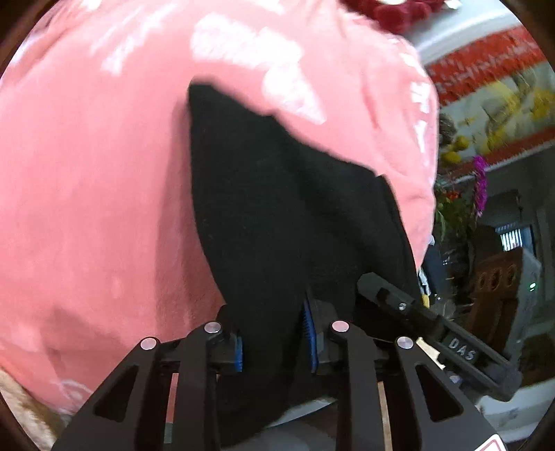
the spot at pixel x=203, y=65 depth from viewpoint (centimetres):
18
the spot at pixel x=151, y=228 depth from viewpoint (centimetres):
13
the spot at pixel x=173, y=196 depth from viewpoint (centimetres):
15
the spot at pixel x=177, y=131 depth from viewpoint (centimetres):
15
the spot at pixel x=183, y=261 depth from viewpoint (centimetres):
14
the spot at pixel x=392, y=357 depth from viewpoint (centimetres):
6
